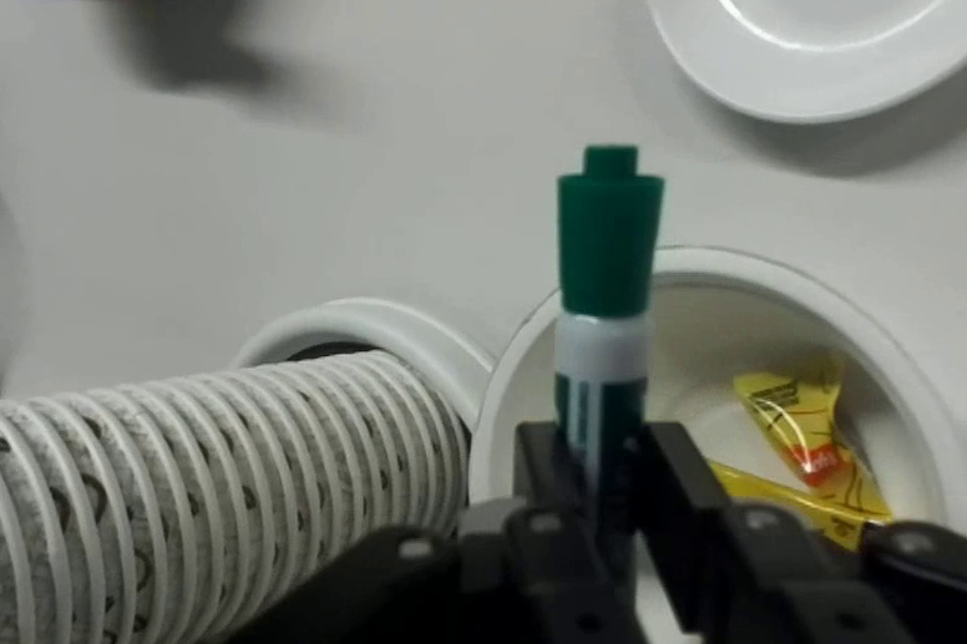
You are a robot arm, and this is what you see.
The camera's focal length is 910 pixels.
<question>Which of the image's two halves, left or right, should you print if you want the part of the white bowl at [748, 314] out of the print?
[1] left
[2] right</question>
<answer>1</answer>
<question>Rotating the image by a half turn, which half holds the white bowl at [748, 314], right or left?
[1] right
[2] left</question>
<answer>2</answer>
